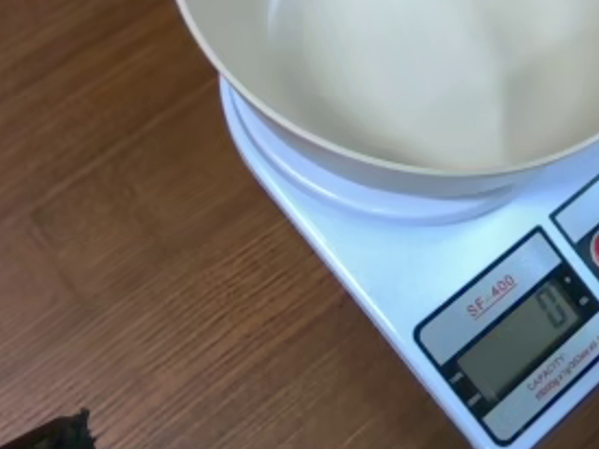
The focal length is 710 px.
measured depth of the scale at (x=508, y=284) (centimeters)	26.4
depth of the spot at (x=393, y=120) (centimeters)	26.7
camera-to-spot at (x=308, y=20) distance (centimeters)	27.4
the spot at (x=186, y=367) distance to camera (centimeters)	28.4
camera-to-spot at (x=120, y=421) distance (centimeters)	28.0
